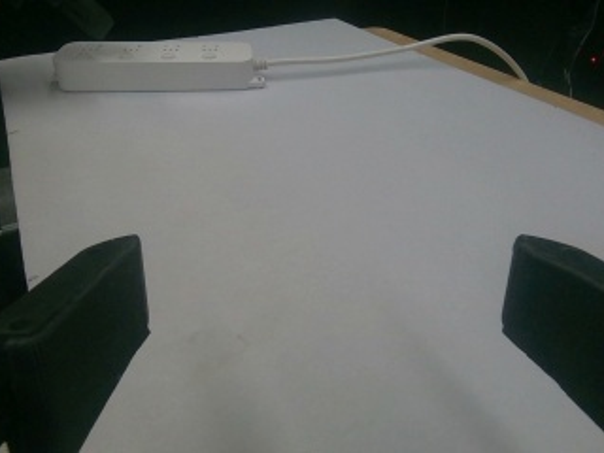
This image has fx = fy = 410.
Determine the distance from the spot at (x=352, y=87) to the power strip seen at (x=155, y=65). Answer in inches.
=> Just about 8.3 inches.
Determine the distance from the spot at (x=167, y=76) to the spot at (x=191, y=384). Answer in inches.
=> Just about 13.4 inches.
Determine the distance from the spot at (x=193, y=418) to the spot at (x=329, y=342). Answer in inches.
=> Just about 2.8 inches.
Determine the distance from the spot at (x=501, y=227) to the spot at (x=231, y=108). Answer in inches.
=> Just about 10.3 inches.
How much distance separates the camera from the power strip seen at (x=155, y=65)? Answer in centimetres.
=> I'd say 40.8 centimetres.
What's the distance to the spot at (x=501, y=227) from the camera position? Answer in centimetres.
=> Approximately 28.4 centimetres.
